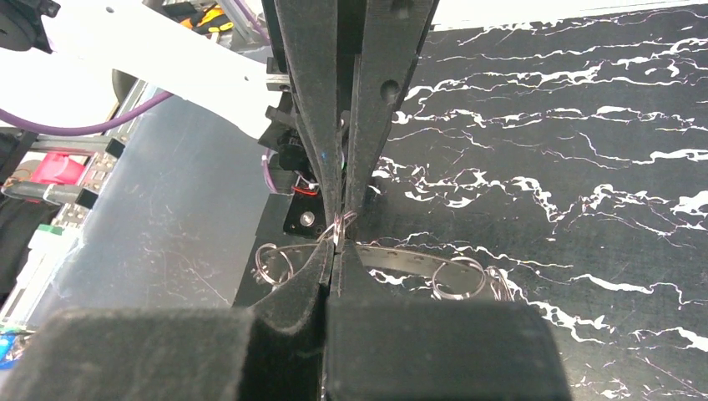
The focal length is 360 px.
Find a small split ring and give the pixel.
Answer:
[341,224]

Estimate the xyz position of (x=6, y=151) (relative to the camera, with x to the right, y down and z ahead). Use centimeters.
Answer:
(-73.1, -11.0, 75.3)

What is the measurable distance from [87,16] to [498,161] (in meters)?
0.42

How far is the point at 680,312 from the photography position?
1.001 ft

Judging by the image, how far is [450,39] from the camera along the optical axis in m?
0.52

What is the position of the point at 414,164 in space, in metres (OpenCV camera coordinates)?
(0.076, -0.050, 0.458)

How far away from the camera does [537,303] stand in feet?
1.13

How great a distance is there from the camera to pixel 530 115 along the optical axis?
1.409 ft

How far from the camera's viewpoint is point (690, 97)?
1.231ft

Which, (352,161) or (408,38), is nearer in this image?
(408,38)

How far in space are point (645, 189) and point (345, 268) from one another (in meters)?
0.38

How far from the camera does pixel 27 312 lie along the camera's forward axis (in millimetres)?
601

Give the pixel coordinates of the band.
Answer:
(417, 255)

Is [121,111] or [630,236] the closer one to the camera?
[630,236]

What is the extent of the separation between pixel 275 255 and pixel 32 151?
0.72 metres

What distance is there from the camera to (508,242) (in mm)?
377

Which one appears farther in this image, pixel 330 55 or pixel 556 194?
pixel 556 194

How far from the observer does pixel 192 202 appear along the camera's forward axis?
56.8 cm

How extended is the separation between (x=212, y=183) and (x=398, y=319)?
1.921 ft
